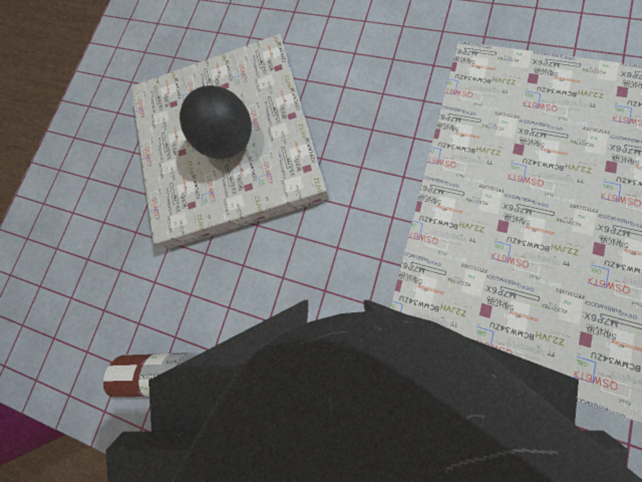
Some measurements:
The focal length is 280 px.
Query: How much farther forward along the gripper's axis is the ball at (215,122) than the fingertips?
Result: about 54 millimeters
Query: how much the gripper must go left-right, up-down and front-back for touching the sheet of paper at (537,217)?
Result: right by 176 millimeters, up by 51 millimeters and forward by 75 millimeters
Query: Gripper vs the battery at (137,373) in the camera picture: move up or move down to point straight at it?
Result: down
